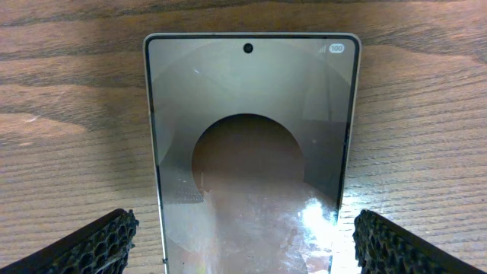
How much should the end effector move right or left, up or down, and forward or back to get to the phone at (251, 91)? Answer: 3 millimetres to the right, 45 millimetres up and 28 millimetres forward to get there.
